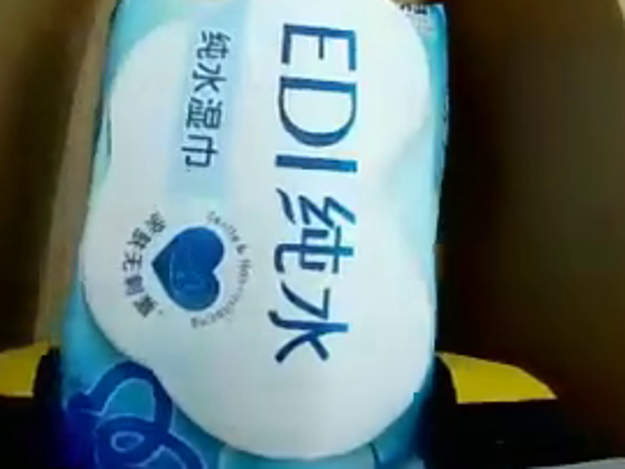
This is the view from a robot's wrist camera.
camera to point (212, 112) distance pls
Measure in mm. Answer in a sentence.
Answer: Point (212, 112) is at a depth of 97 mm.
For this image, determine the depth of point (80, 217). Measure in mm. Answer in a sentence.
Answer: The camera is separated from point (80, 217) by 148 mm.
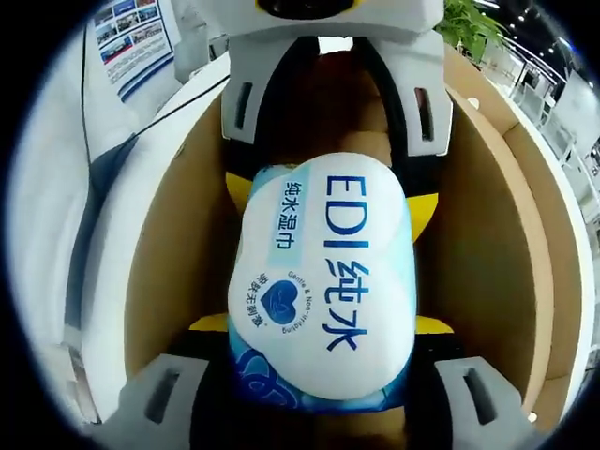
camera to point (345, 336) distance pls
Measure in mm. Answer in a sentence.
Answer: Point (345, 336) is at a depth of 63 mm.
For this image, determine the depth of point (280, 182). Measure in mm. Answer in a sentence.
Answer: The camera is separated from point (280, 182) by 94 mm.
